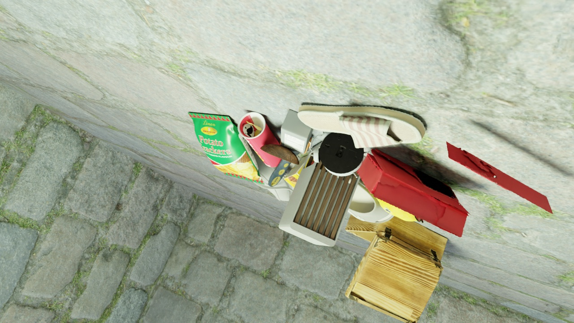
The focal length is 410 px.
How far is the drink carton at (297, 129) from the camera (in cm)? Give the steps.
Opposite edges: (297, 112), (283, 145)
Actual size across the view ≈ 8.3 cm
Size in the image = √((297 - 283)² + (145 - 112)²) = 36 px
Depth = focal length × actual size / size in the image = 410 × 8.3 / 36 = 94.5 cm
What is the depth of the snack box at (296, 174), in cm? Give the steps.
Opposite edges: (313, 153), (287, 183)
Actual size across the view ≈ 11.2 cm
Size in the image = √((313 - 287)² + (183 - 153)²) = 40 px
Depth = focal length × actual size / size in the image = 410 × 11.2 / 40 = 114.8 cm
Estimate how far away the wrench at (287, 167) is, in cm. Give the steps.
Opposite edges: (269, 185), (310, 152)
Actual size across the view ≈ 14.6 cm
Size in the image = √((310 - 269)² + (185 - 152)²) = 53 px
Depth = focal length × actual size / size in the image = 410 × 14.6 / 53 = 112.9 cm
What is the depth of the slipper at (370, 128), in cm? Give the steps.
Opposite edges: (300, 120), (426, 126)
Actual size across the view ≈ 23.8 cm
Size in the image = √((426 - 300)² + (126 - 120)²) = 126 px
Depth = focal length × actual size / size in the image = 410 × 23.8 / 126 = 77.4 cm
